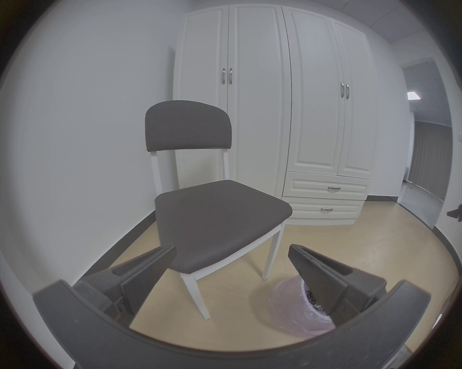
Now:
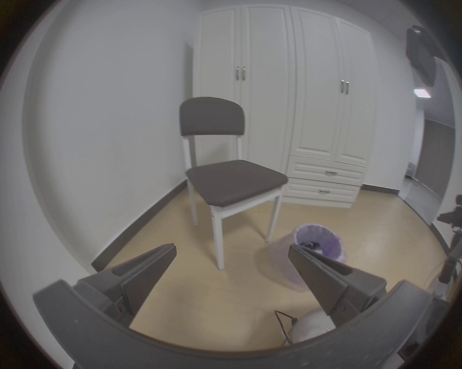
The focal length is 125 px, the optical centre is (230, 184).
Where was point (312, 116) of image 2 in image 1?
[312, 124]
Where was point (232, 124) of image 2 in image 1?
[215, 135]
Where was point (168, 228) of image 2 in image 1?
hidden
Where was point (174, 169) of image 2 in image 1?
[153, 189]
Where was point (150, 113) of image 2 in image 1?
[122, 125]
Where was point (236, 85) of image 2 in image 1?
[221, 90]
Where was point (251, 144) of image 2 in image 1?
[241, 160]
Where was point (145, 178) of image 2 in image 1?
[117, 202]
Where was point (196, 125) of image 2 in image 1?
[167, 137]
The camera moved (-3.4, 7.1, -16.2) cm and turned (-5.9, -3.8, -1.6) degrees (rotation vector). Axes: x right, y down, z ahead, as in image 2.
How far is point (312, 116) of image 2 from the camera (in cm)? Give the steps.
In image 1: (312, 124)
Lens distortion: too large to triangulate
Depth by eye ≈ 74.0 cm
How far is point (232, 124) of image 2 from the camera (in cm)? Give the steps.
In image 1: (215, 135)
Lens distortion: small
With the camera's turn undone = (215, 135) rotated by (5.9, 3.8, 1.6) degrees = (224, 119)
Shift in x = 224 − 232 = -8 px, too small to triangulate
Depth by eye ≈ 67.7 cm
